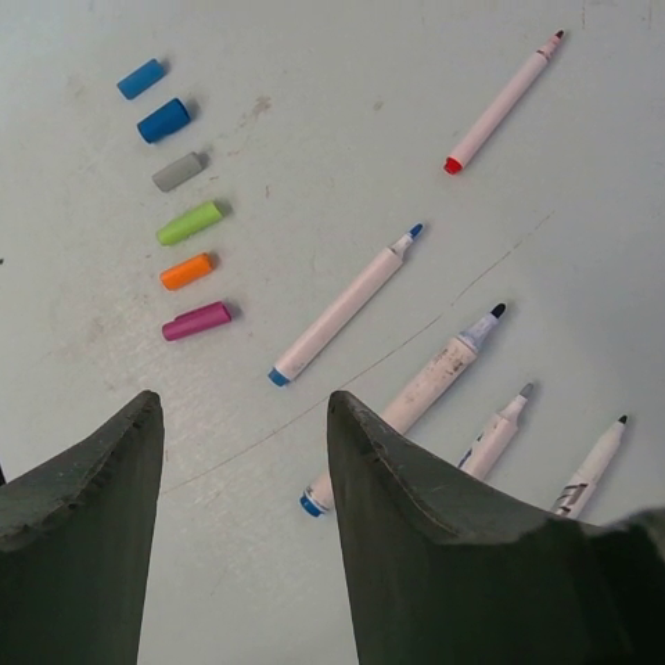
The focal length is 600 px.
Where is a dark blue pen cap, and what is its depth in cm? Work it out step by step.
Pixel: (169, 118)
Edges: (142, 134), (186, 108)
Span in the image = sqrt((186 - 142)^2 + (134 - 108)^2) = 51 px
Real span: about 3.2 cm
Depth = focal length * real span / span in the image = 600 * 3.2 / 51 = 37.6 cm
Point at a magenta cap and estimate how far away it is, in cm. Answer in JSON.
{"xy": [205, 317], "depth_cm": 34.0}
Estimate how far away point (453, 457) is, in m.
0.29
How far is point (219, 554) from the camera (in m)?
0.32
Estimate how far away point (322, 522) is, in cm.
30.6
